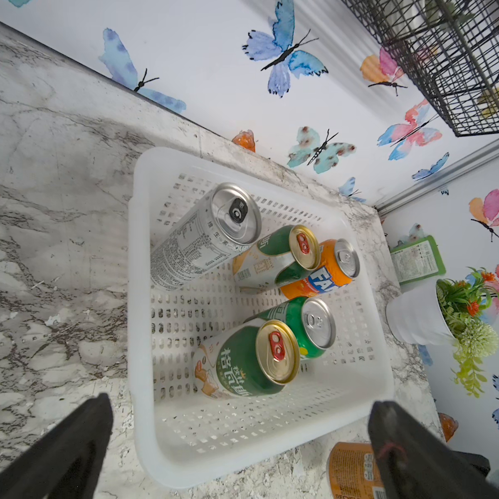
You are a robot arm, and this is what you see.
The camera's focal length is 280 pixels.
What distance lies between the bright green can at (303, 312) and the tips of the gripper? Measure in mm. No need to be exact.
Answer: 214 mm.
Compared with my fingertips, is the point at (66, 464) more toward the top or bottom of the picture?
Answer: Bottom.
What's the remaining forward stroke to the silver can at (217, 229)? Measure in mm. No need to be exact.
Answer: 141 mm.
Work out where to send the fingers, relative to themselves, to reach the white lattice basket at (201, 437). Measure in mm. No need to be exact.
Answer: Left by 32 mm, down by 145 mm, forward by 81 mm.
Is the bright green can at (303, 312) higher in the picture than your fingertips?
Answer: Yes.
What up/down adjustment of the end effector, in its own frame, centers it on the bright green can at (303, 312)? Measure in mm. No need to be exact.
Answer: Down by 99 mm.
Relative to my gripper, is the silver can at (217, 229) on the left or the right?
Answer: Left.
